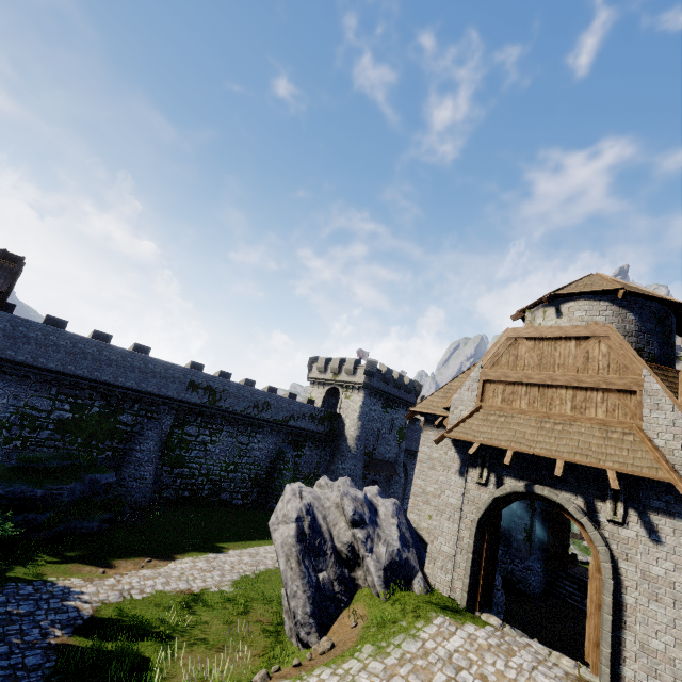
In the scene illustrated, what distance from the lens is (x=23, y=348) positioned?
812 inches

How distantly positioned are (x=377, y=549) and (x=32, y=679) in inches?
389

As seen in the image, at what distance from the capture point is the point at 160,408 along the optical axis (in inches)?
1043

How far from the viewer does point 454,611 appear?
995 centimetres

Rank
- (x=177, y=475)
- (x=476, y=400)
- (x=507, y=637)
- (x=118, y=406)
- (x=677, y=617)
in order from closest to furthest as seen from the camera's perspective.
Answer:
1. (x=677, y=617)
2. (x=507, y=637)
3. (x=476, y=400)
4. (x=118, y=406)
5. (x=177, y=475)

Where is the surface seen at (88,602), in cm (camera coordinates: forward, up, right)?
(1273, -977, -941)

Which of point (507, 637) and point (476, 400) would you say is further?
point (476, 400)

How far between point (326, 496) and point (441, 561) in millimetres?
4482

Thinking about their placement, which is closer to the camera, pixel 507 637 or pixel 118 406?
pixel 507 637

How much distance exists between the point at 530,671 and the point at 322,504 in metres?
7.12

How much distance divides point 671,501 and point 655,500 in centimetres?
29

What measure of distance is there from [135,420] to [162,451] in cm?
327

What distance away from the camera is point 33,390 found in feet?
69.9

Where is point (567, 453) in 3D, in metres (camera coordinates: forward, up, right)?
(9.47, -3.12, 6.29)

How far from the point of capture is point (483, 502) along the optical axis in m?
10.8

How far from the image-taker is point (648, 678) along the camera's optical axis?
7.58m

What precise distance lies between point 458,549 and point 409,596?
221cm

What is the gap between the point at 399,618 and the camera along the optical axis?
30.9 ft

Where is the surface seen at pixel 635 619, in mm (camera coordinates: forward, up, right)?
(8031, -6563, 6940)

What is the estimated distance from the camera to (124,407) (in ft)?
81.3

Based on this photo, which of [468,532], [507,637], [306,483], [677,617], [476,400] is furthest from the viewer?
[306,483]

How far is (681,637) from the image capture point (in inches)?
294

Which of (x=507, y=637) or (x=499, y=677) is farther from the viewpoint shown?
(x=507, y=637)
